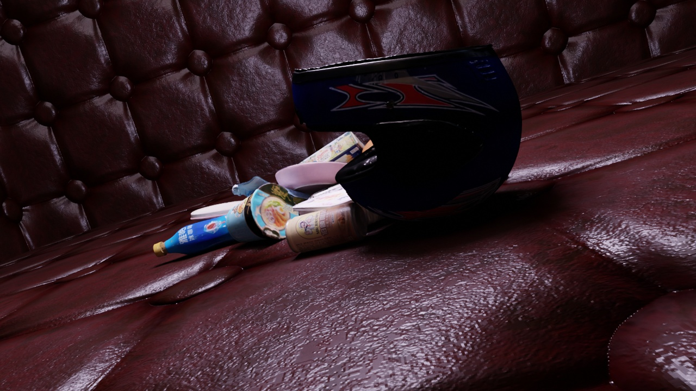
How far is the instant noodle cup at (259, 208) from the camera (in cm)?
98.0
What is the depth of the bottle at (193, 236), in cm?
107.2
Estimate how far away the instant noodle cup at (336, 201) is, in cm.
87.9
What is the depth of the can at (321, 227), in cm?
76.3
